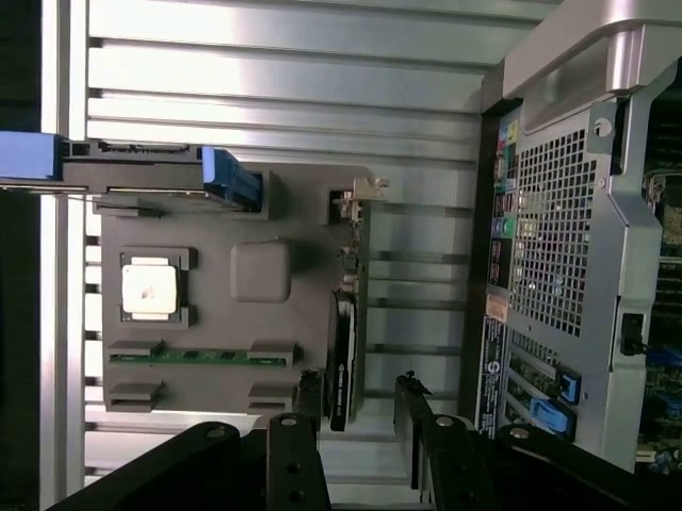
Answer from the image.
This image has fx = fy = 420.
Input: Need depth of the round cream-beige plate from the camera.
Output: no round cream-beige plate in this image
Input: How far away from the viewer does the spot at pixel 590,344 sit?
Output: around 205 mm
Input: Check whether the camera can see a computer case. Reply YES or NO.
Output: YES
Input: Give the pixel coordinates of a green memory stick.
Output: 197,358
